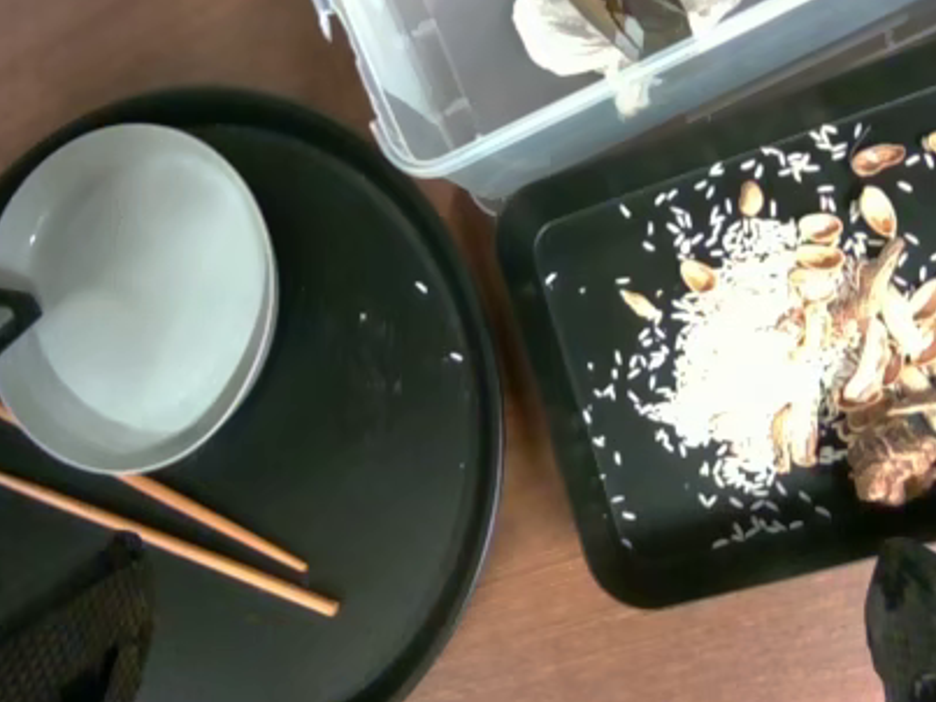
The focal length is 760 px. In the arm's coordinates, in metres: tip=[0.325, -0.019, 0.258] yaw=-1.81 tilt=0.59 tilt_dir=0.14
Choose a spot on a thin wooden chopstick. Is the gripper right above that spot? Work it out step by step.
Thin wooden chopstick: at (31, 489)
Where the gripper would land: (644, 437)
Error right in the image ≈ -0.345 m
Error up in the image ≈ -0.038 m
Image right, in the arm's axes = (cos(yaw), sin(yaw)) = (cos(-1.81), sin(-1.81)) = (-0.237, -0.972)
Image up, in the arm's axes = (-sin(yaw), cos(yaw)) = (0.972, -0.237)
Move = error right · image right + error up · image up = -0.345 · (-0.237, -0.972) + (-0.038) · (0.972, -0.237) = (0.045, 0.344) m
Target = tip + move = (0.325, -0.019) + (0.045, 0.344) = (0.370, 0.325) m
Length of the move = √(0.045² + 0.344²) = 0.347 m
Lined up (within 0.02 m)? 0.347 ≥ 0.02, so no
